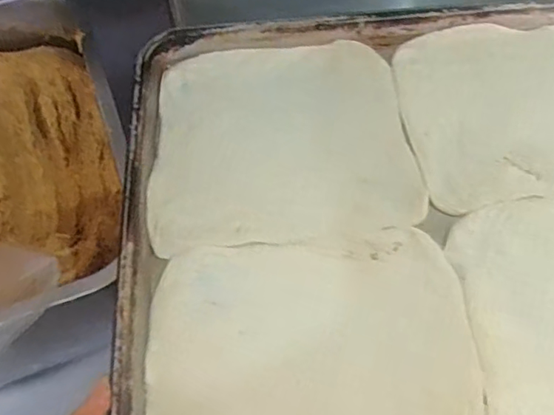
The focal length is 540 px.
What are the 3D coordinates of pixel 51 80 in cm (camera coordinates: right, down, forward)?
(-22.7, -12.9, 56.3)

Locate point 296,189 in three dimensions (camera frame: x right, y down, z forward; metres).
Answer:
(0.015, -0.014, 0.405)

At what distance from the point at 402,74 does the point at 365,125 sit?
2.50 inches

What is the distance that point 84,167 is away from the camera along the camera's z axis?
0.551 metres

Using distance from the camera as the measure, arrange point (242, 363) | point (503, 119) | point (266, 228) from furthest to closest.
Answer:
point (503, 119) → point (266, 228) → point (242, 363)

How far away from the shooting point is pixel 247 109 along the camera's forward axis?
0.448m

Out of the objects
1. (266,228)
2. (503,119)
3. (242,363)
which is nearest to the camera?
(242,363)

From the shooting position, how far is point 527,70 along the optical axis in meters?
0.453

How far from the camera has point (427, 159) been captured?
0.408 meters

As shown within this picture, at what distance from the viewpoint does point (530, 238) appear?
36.4 centimetres

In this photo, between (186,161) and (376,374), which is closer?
(376,374)

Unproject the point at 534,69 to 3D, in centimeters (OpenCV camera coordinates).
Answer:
(22.2, -11.9, 45.4)

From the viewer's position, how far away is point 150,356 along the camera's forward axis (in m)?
0.338

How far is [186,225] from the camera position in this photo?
0.384 m

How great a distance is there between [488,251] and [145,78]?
30.5 cm

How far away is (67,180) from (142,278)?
237 mm

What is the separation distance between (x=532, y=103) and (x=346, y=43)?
0.167 metres

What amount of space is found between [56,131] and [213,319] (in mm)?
320

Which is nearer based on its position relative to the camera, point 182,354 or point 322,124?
point 182,354

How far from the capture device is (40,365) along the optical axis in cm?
48.4

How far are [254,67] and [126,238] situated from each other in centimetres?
19.9

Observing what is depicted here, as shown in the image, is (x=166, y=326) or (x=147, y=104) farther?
(x=147, y=104)

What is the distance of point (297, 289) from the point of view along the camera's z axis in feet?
1.150
